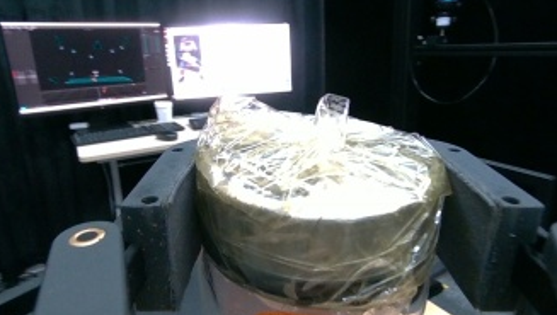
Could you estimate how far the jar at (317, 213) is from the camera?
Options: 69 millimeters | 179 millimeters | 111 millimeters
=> 69 millimeters
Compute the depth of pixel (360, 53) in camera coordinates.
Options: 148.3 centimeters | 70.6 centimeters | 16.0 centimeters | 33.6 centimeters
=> 148.3 centimeters
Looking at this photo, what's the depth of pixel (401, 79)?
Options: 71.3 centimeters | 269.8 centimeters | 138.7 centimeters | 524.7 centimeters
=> 138.7 centimeters
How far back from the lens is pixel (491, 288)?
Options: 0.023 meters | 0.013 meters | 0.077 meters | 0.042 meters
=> 0.077 meters
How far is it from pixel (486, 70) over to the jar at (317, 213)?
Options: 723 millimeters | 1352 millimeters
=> 1352 millimeters
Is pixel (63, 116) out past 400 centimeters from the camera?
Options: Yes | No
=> No
